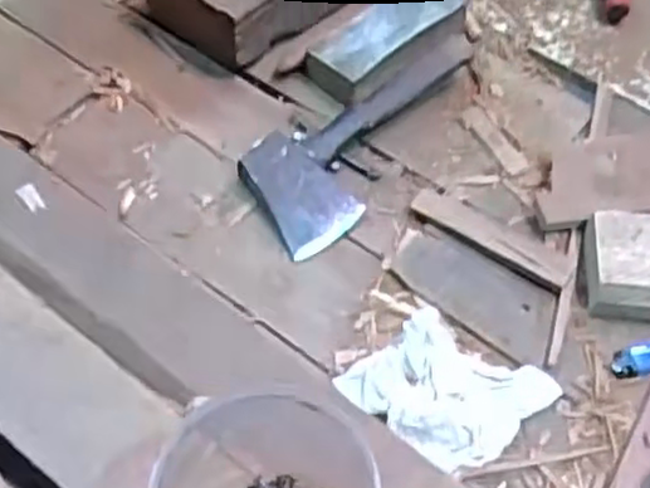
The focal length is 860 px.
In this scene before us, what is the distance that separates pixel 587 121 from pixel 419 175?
7.41 inches

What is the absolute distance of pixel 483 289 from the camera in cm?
72.0

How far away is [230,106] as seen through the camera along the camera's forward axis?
823 millimetres

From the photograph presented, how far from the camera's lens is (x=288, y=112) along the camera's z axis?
0.818m

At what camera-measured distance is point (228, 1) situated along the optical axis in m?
0.795

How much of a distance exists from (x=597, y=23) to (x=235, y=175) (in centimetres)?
43.3

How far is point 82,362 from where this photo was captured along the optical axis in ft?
1.767

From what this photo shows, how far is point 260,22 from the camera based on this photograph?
830 millimetres

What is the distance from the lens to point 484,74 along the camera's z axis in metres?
0.857

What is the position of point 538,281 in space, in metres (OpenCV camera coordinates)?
(0.181, 0.031, 0.720)

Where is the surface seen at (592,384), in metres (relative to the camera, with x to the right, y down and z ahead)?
(0.215, 0.112, 0.681)

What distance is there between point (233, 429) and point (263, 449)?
0.022 meters

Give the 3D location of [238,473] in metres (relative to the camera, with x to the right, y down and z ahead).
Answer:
(-0.051, 0.135, 0.509)

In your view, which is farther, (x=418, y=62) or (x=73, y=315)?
(x=418, y=62)

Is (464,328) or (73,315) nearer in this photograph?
(73,315)

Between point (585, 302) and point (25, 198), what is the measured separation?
451mm

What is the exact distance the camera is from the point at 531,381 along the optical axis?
2.231 ft

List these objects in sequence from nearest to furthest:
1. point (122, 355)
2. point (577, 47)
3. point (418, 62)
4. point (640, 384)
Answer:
point (122, 355) → point (640, 384) → point (418, 62) → point (577, 47)

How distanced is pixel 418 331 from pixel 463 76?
299 mm

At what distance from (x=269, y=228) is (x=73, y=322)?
24.0 cm

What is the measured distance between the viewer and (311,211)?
2.441ft

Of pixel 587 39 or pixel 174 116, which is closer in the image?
pixel 174 116

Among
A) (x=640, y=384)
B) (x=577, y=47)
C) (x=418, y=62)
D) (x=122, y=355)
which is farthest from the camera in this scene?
(x=577, y=47)
